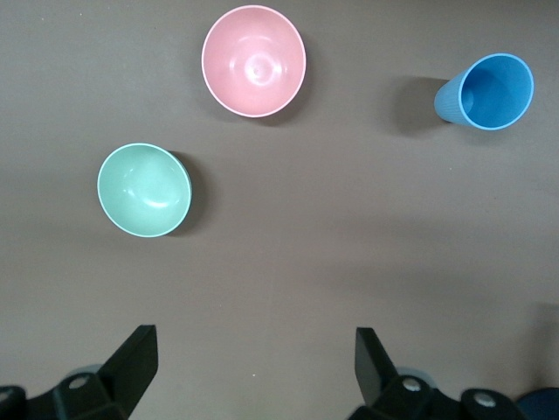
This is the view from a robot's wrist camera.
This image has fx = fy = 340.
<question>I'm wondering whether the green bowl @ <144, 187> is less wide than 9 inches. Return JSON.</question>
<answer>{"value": true}</answer>
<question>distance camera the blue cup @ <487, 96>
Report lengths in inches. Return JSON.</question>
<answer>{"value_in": 17.5}</answer>
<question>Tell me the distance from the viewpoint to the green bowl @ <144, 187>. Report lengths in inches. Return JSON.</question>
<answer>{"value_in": 20.7}</answer>
